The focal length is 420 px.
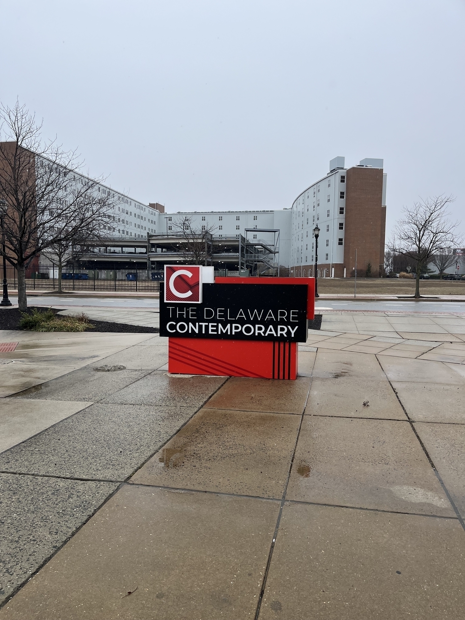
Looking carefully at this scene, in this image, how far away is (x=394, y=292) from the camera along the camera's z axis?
3669 cm

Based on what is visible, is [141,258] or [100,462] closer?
[100,462]

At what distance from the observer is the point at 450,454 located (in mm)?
3908

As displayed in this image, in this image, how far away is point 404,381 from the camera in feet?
21.4

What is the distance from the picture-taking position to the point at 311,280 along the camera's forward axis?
6406mm

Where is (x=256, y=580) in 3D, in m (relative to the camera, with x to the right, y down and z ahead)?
(0.13, 1.46, 2.28)

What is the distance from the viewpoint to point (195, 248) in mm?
40219

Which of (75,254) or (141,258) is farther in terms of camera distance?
(141,258)

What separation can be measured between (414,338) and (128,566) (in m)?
10.2

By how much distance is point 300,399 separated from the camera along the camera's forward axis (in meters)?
5.59

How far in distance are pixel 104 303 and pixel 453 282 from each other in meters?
50.4

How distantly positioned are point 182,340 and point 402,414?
347 cm

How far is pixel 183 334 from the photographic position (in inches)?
268

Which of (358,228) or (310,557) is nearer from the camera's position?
(310,557)

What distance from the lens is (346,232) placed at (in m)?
70.6

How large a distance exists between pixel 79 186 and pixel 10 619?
70322 millimetres

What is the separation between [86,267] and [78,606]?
78.2 meters

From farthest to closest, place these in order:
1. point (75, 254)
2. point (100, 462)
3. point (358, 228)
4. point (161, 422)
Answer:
point (358, 228) > point (75, 254) > point (161, 422) > point (100, 462)

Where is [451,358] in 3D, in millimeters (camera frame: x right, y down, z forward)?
(4274, 950, 8266)

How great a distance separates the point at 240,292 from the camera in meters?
6.62

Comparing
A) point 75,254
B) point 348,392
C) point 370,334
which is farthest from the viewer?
point 75,254

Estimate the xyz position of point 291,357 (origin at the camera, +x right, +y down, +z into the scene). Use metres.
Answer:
(0.92, 0.74, 6.60)

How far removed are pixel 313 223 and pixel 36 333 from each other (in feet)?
238
